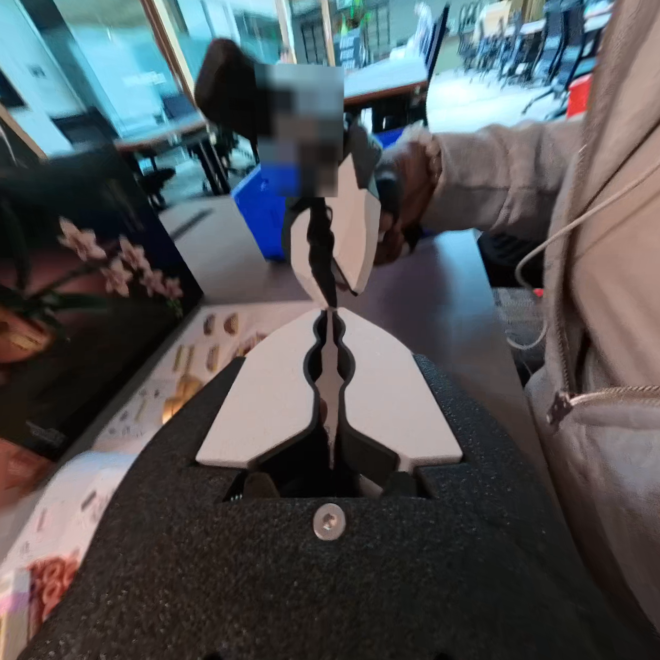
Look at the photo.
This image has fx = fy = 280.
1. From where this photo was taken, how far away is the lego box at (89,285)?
about 25.3 cm
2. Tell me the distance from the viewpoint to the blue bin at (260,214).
about 37.2 cm
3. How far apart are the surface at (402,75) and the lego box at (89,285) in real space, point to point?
about 200.7 cm
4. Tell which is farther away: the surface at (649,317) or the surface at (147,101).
the surface at (147,101)
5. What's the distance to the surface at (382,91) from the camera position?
about 137.0 cm
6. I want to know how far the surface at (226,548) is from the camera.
about 4.7 cm
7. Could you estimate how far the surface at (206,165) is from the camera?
about 290.3 cm
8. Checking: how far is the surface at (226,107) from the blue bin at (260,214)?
about 20.2 cm
